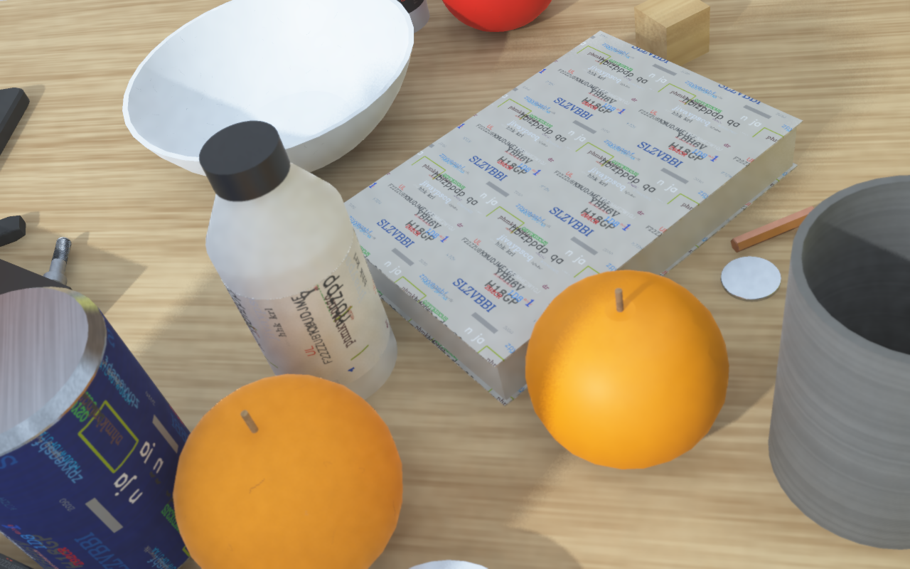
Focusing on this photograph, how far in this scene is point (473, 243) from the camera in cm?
41.1

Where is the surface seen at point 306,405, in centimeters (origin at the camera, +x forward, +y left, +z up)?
(31.1, 5.1, -4.2)

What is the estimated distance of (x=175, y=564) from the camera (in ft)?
1.160

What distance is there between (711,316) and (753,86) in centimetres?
21.2

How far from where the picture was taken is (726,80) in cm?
50.0

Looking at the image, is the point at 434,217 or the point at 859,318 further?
the point at 434,217

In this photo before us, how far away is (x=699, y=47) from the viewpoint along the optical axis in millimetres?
515

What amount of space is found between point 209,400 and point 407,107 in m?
0.220

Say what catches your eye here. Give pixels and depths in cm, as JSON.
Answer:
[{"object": "bowl", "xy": [272, 77], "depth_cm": 57.2}, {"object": "bottle", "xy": [293, 262], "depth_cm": 33.4}]

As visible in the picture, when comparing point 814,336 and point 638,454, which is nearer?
point 814,336

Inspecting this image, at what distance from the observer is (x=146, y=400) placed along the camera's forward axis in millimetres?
325

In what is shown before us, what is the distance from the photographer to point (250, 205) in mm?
327

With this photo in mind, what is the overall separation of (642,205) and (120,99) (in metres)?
0.381

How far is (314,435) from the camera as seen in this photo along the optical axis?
302 millimetres

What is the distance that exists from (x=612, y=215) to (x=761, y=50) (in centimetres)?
18.0

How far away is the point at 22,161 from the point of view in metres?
0.580

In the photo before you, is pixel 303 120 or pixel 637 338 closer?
pixel 637 338

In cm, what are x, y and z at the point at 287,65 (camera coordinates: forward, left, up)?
(57.3, 10.7, 14.0)
